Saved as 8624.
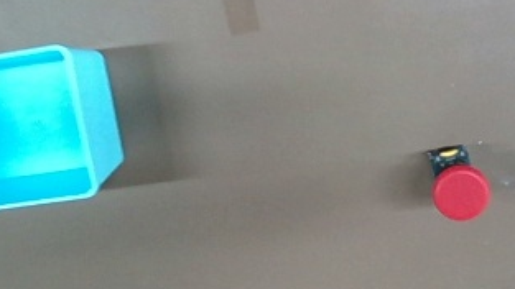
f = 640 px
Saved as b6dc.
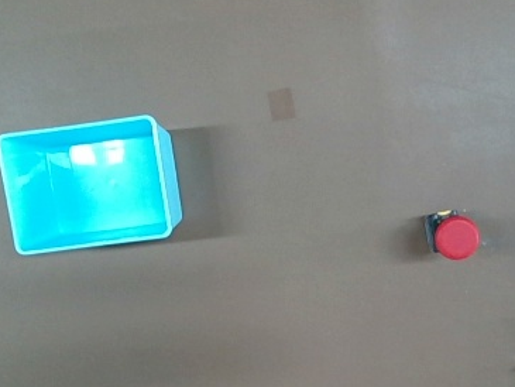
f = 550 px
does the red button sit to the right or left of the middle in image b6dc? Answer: Right.
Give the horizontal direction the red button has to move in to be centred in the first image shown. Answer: Left.
